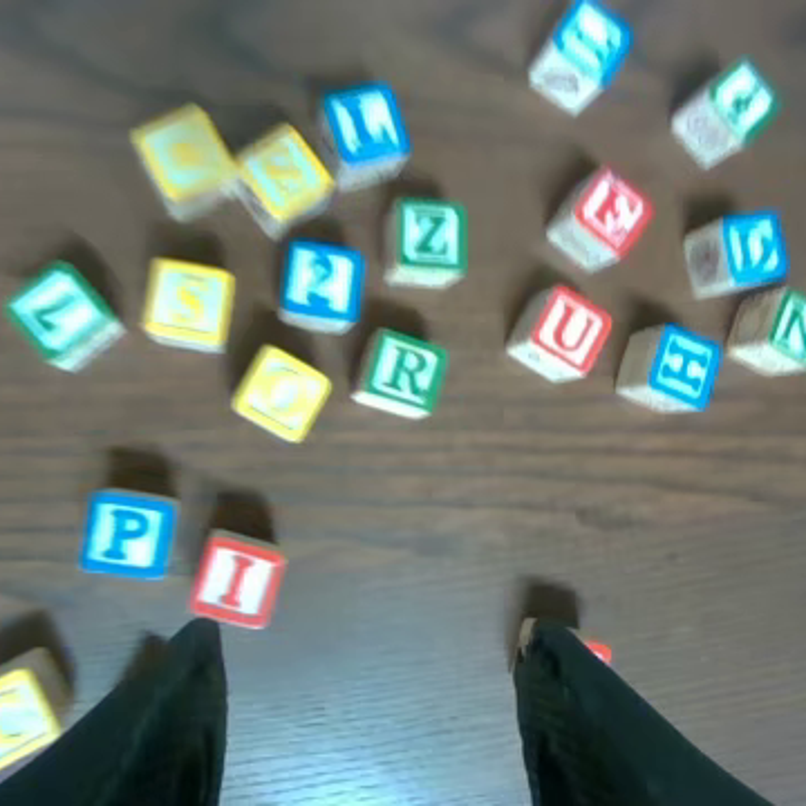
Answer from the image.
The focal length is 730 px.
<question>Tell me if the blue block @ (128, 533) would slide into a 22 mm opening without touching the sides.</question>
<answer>No.</answer>
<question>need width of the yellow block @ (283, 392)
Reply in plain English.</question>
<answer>The breadth of the yellow block @ (283, 392) is about 31 mm.</answer>
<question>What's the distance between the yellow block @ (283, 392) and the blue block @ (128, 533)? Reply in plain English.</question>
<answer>The straight-line distance between the yellow block @ (283, 392) and the blue block @ (128, 533) is 81 mm.</answer>
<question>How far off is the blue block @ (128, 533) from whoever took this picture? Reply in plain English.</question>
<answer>The estimated depth of the blue block @ (128, 533) from the camera is 281 mm.</answer>
